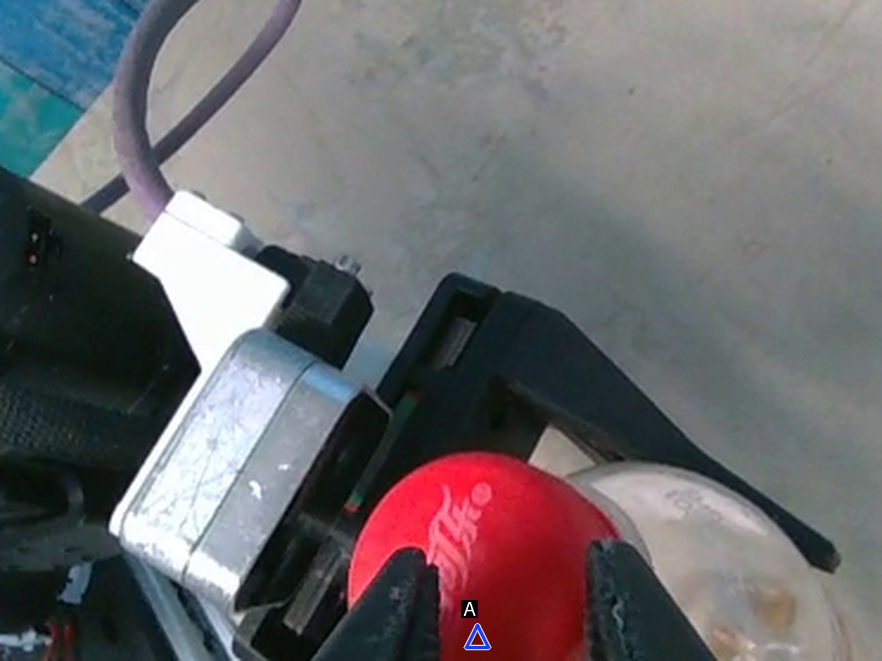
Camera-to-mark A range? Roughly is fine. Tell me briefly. Approximately 10 cm.
